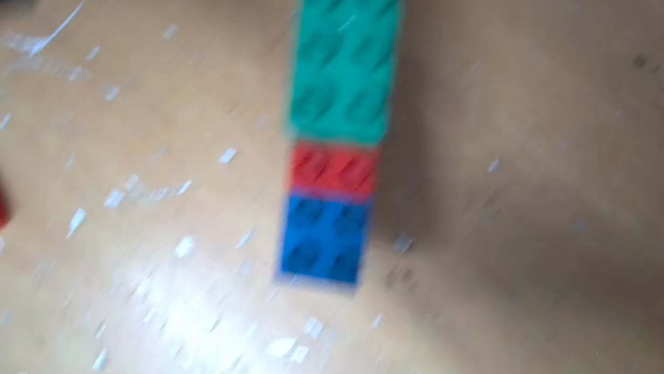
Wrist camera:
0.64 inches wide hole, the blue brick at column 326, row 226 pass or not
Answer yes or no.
no

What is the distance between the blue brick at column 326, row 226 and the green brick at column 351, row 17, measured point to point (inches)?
2.5 inches

